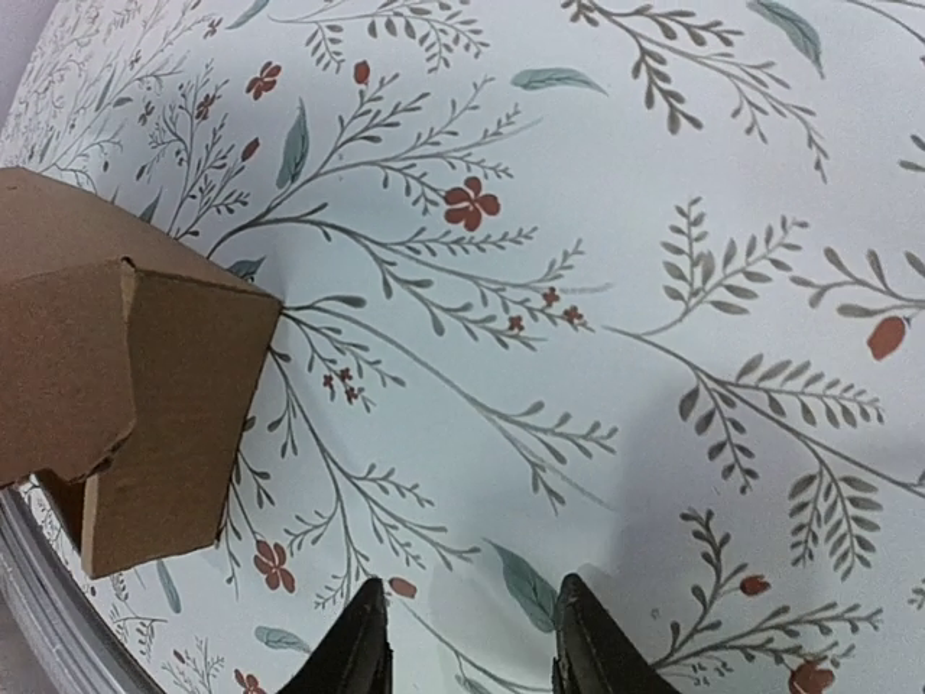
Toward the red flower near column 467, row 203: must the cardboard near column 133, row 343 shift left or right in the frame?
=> right
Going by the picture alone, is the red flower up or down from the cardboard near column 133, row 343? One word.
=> up
